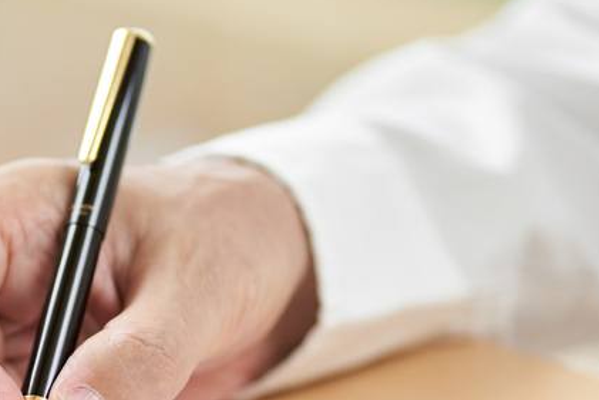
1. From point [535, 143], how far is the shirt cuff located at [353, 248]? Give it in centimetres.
~10.0 centimetres
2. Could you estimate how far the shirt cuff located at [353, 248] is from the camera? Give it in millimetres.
~756 millimetres
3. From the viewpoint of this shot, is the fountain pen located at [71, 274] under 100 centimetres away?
yes
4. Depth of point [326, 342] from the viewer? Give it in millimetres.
~741 millimetres
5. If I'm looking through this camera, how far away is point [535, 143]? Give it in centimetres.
~82.4 centimetres
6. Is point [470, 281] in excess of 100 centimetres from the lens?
no
